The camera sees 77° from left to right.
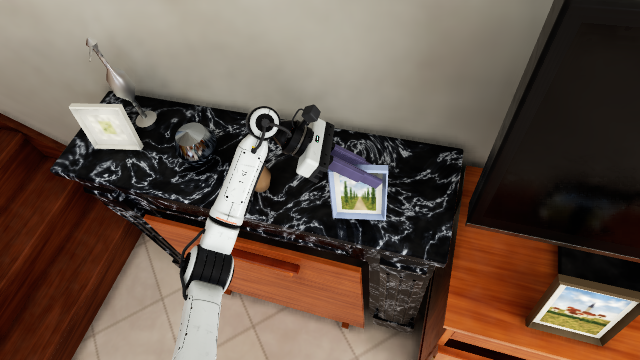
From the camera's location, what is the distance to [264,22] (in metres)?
0.909

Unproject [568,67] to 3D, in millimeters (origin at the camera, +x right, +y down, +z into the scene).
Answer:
(306, -139, 498)

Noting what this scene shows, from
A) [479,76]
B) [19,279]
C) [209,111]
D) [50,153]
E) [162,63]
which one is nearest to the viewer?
[479,76]

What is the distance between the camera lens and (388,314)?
1539 millimetres

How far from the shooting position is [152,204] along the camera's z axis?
4.170 ft

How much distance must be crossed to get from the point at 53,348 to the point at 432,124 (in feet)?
5.635

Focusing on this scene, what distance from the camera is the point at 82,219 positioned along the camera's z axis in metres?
1.954

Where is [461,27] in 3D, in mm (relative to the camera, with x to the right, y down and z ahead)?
(272, -293, 777)

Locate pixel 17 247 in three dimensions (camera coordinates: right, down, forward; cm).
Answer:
(-126.6, 28.2, 169.3)

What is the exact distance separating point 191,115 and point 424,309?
4.053 feet

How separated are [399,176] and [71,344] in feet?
5.421

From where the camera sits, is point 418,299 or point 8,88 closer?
point 418,299

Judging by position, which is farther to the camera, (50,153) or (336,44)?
(50,153)

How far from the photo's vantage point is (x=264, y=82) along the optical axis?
3.552ft

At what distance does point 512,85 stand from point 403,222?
384mm

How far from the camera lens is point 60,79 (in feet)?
4.530

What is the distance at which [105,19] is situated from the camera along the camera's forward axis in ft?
3.466

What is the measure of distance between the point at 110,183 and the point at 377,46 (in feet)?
2.672

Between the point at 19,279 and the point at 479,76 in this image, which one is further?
the point at 19,279

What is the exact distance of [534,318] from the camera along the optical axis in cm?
84.0

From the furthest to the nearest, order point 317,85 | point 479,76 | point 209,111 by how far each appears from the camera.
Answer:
1. point 209,111
2. point 317,85
3. point 479,76

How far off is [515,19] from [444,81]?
0.198 m

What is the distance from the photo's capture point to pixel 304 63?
980mm
